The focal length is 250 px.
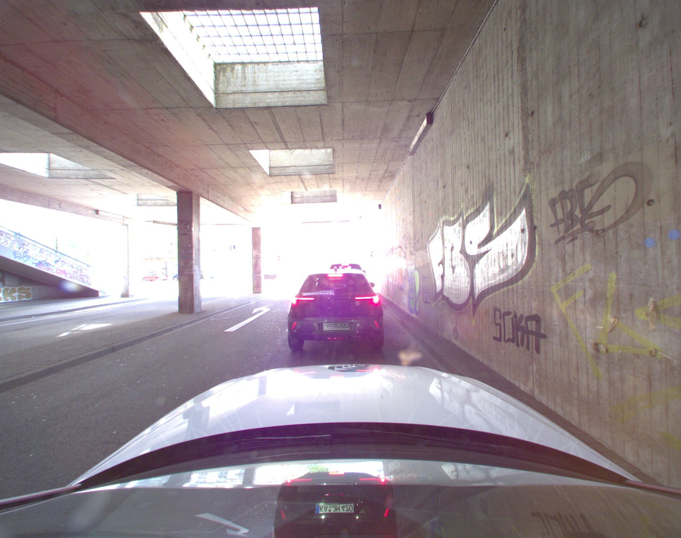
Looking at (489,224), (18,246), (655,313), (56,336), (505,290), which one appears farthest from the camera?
(18,246)

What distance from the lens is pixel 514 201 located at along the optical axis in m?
3.01

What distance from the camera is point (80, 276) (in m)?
14.4

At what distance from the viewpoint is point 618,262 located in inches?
75.2

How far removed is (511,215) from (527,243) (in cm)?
44

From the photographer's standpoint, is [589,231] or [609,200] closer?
[609,200]

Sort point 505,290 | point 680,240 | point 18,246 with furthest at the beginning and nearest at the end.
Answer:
1. point 18,246
2. point 505,290
3. point 680,240

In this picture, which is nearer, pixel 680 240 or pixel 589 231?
pixel 680 240

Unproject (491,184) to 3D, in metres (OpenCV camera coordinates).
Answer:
(2.01, -1.13, 3.50)

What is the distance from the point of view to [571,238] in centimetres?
228

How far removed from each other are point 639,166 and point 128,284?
67.9ft

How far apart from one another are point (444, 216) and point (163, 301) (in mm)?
15157

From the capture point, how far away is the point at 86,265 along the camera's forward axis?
54.5 feet

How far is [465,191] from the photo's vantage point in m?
4.25

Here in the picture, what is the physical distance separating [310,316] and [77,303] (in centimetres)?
1569

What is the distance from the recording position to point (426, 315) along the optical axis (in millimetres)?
6469

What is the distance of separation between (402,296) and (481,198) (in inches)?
221

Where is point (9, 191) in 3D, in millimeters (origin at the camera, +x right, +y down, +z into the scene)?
(-13348, -2985, 10132)

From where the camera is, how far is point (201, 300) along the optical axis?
8.94 metres

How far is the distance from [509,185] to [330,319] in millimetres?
3188

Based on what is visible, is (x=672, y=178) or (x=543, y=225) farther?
(x=543, y=225)

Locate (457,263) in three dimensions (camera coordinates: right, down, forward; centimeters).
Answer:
(203, -8, 460)

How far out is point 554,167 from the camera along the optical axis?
2.46 meters
